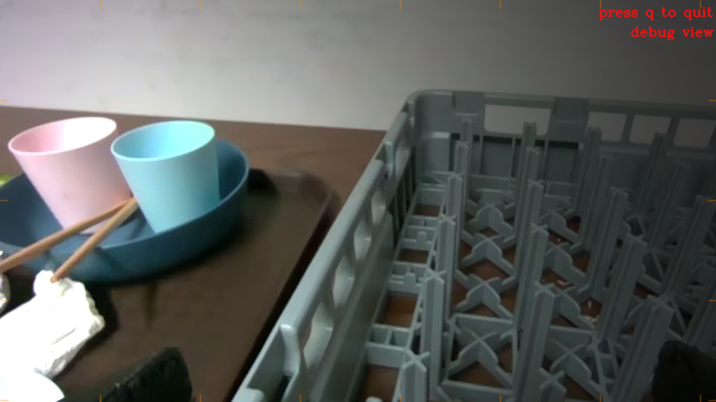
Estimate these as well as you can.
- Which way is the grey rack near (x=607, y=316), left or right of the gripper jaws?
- Right
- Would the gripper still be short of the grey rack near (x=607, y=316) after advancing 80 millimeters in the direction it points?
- Yes
